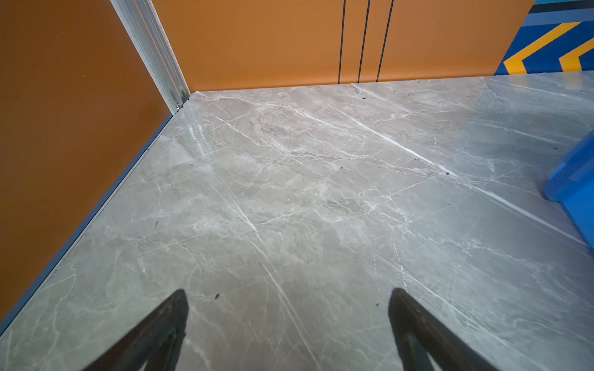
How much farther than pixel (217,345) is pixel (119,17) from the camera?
19.0 cm.
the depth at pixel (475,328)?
14.0 cm.
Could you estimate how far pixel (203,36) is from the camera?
38.7 cm.
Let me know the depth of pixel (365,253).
18.0 cm.
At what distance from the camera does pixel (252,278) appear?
17.7 cm.
